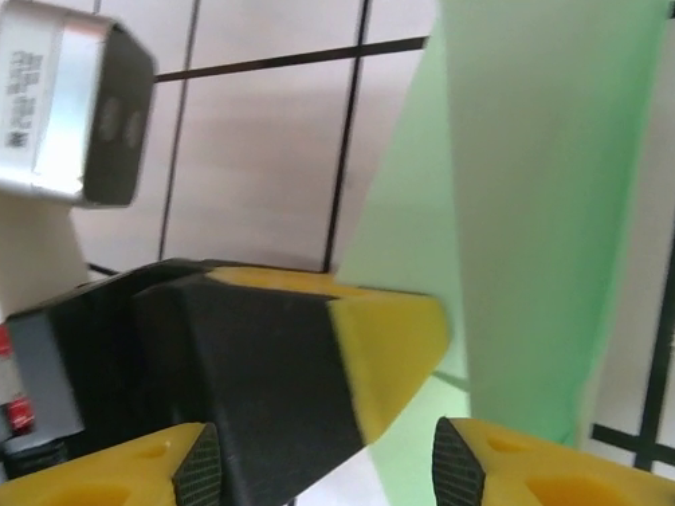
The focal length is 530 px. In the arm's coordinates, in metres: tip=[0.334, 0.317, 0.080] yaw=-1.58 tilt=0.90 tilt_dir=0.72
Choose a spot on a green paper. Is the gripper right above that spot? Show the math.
Green paper: at (495, 212)
Going straight down, the gripper lands at: (480, 408)
Error right in the picture ≈ 0.008 m
Error up in the picture ≈ 0.052 m
Picture right, in the arm's axes = (cos(yaw), sin(yaw)) = (cos(-1.58), sin(-1.58)) = (-0.009, -1.000)
Picture up, in the arm's axes = (-sin(yaw), cos(yaw)) = (1.000, -0.009)
Move = error right × picture right + error up × picture up = 0.008 × (-0.009, -1.000) + 0.052 × (1.000, -0.009) = (0.052, -0.008) m
Target = tip + move = (0.334, 0.317) + (0.052, -0.008) = (0.386, 0.309) m
Distance to move = √(0.052² + (-0.008)²) = 0.053 m
Lined up (within 0.02 m)? 0.053 ≥ 0.02, so no
